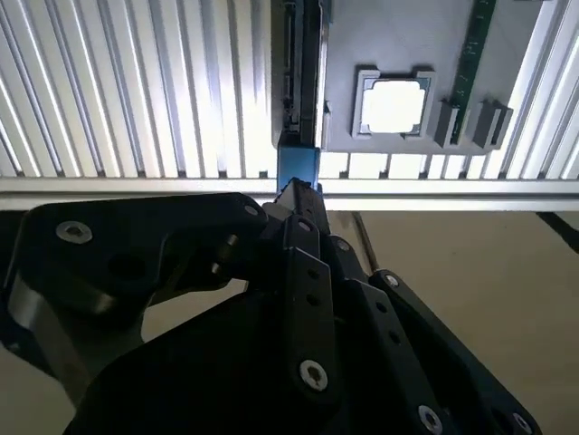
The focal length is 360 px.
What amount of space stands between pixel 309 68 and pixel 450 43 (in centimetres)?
18.7

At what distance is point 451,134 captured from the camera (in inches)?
11.75

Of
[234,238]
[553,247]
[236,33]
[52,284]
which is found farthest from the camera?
[553,247]

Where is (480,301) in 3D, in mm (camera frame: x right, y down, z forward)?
(783, 348, 1444)

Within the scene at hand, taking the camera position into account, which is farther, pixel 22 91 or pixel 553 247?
pixel 553 247

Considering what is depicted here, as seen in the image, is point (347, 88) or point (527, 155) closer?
point (347, 88)

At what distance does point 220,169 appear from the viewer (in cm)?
35.2

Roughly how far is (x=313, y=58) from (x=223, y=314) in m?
0.12

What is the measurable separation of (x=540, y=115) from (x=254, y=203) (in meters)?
0.32

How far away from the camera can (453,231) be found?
1.31 m

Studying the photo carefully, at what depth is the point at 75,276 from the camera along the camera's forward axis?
6.5 centimetres

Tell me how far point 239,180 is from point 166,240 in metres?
0.27

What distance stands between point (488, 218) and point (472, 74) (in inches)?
46.12

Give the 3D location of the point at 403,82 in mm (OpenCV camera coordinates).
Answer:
(92, -106, 286)

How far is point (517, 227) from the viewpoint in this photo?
1.29m

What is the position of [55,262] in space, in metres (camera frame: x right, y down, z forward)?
(-0.043, 0.009, 0.066)

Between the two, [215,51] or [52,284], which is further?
[215,51]

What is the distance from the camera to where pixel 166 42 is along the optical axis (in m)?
0.29

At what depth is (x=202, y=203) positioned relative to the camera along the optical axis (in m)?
0.10

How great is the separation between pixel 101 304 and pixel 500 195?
15.72 inches

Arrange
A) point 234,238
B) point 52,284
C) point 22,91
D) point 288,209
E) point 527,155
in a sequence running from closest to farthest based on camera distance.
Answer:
point 52,284, point 234,238, point 288,209, point 22,91, point 527,155

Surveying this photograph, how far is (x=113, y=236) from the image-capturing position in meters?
0.08

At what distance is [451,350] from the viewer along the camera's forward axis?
93 millimetres
